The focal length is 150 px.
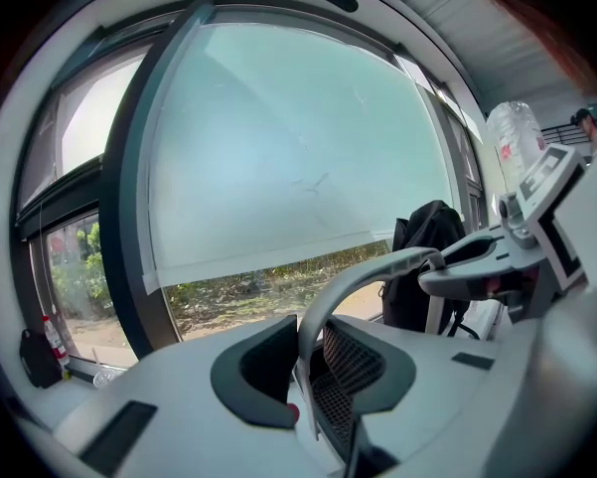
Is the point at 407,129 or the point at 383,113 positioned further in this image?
the point at 407,129

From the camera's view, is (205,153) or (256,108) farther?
(256,108)

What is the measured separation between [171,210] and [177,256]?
0.124 meters

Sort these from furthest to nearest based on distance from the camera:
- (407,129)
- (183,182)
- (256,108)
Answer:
(407,129) → (256,108) → (183,182)

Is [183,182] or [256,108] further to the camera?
[256,108]

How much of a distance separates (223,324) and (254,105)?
1259 millimetres

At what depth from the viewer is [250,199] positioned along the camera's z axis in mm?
390

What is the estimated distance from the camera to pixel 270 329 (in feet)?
0.265

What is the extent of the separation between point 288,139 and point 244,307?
3.875ft

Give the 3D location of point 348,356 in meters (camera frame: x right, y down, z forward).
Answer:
(0.028, 0.067, 0.070)

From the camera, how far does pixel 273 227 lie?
0.407 metres

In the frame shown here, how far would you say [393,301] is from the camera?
0.358 m

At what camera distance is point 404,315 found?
350 millimetres

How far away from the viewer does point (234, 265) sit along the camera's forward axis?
37.8 centimetres

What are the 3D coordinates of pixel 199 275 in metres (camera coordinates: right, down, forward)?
(-0.261, 0.095, 0.351)

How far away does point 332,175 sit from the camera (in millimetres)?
459

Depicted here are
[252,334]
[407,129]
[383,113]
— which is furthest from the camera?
[407,129]

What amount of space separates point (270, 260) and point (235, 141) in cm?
35.8

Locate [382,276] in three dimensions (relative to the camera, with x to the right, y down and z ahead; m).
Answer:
(0.064, 0.029, 0.103)

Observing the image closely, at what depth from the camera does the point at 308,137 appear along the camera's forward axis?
43.7 centimetres

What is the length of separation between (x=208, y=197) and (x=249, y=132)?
227 millimetres

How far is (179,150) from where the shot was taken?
0.330 meters

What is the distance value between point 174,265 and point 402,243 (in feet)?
2.107
